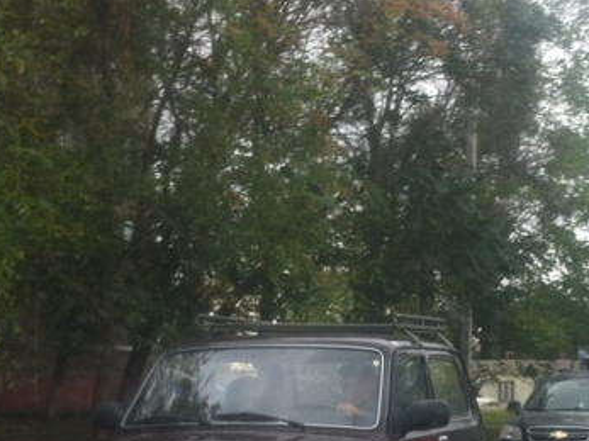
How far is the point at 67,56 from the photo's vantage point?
61.2 ft

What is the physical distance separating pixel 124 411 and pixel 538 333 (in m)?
22.5

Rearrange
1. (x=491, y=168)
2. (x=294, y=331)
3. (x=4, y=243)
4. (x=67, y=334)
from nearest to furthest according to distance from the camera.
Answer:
(x=294, y=331)
(x=4, y=243)
(x=67, y=334)
(x=491, y=168)

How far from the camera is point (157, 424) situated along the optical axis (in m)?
8.54

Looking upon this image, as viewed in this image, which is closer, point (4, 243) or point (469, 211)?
point (4, 243)

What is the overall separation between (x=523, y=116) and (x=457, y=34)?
3643mm

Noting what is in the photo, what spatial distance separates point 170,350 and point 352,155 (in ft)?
58.2

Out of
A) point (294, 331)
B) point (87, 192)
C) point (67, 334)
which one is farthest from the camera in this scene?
point (67, 334)

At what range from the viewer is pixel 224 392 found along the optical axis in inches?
340

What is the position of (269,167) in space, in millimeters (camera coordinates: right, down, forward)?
(-331, -708, 18787)

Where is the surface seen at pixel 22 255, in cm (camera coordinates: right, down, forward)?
(-279, 37, 1466)

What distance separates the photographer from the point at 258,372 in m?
8.70

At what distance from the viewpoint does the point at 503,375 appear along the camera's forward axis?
35067 millimetres

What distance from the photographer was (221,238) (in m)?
18.5

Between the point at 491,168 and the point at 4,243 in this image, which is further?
the point at 491,168

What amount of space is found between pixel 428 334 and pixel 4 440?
44.8 ft

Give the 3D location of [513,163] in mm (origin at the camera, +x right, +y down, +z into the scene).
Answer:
(4681, -1225, 29530)

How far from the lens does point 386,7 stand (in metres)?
20.2

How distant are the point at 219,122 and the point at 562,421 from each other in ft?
19.6

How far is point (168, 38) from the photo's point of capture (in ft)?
63.8

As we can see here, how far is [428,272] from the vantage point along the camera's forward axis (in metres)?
26.2

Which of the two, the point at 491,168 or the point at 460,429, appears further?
the point at 491,168

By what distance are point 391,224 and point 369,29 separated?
5018 mm
